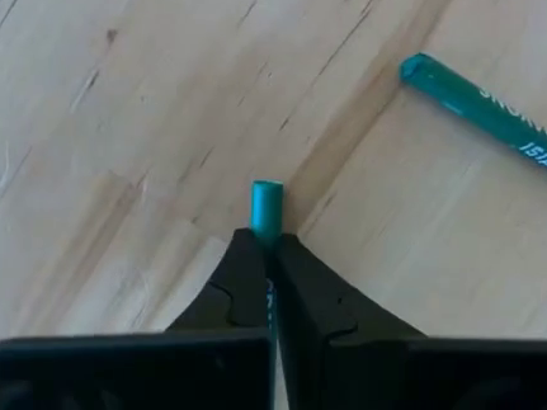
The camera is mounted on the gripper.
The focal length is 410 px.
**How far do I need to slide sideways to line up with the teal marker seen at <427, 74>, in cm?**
right by 3

